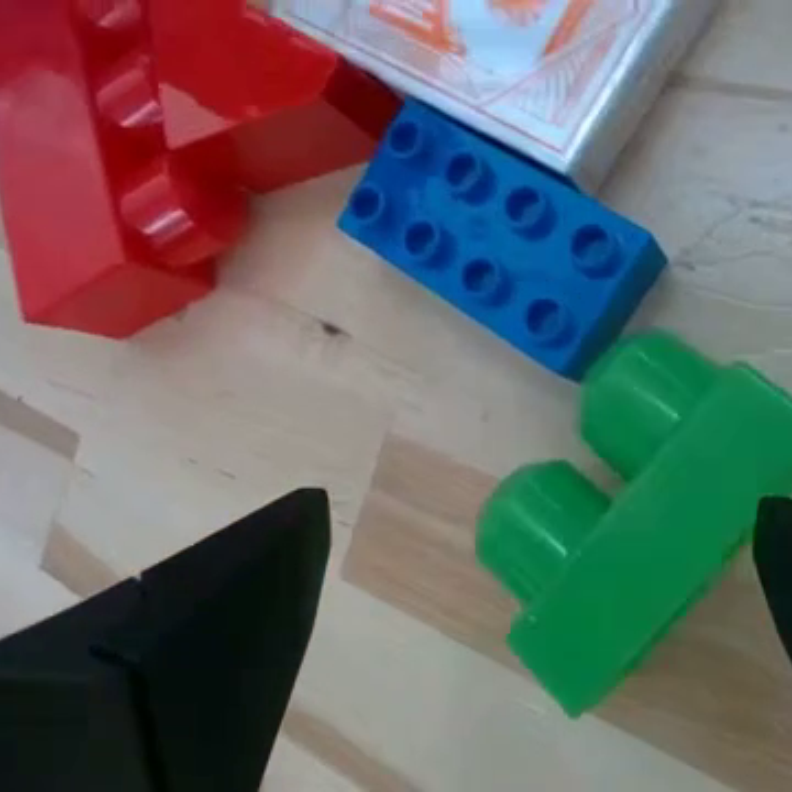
Plotting raw top-origin pixel (x, y) centers on a standard y-up chart, which point sits nearer the chart's bottom, the green brick at x=656, y=533 or the blue brick at x=504, y=236? the blue brick
If the green brick at x=656, y=533 and the blue brick at x=504, y=236 were swept leftward together in the camera's view, which of the green brick at x=656, y=533 or the blue brick at x=504, y=236 would be at the back, liable to be bumped from behind? the green brick
To retreat from the green brick at x=656, y=533, should a gripper at the image's centre head right or left in the picture? left
